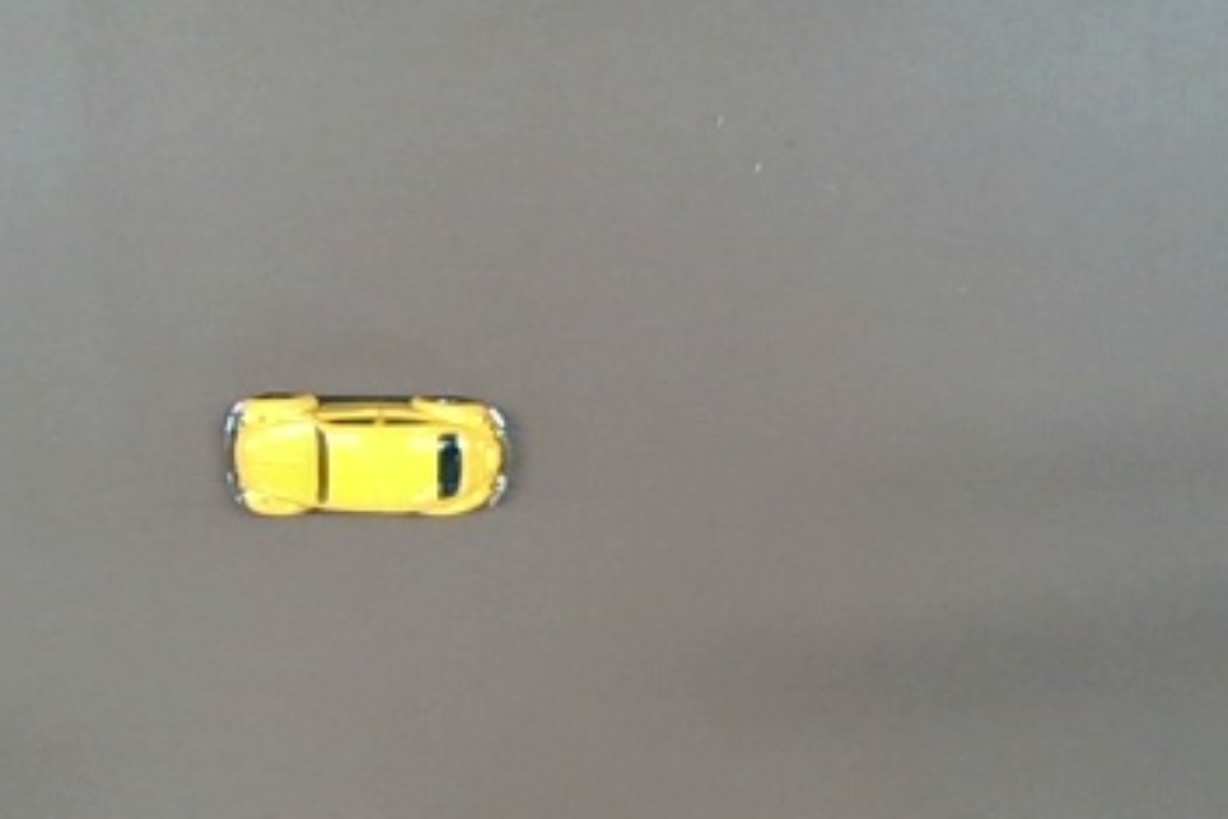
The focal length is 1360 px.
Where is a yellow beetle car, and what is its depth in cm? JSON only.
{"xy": [309, 453], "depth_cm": 52.8}
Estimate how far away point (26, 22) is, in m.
0.517
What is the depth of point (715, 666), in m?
0.584
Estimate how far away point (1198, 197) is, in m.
0.542
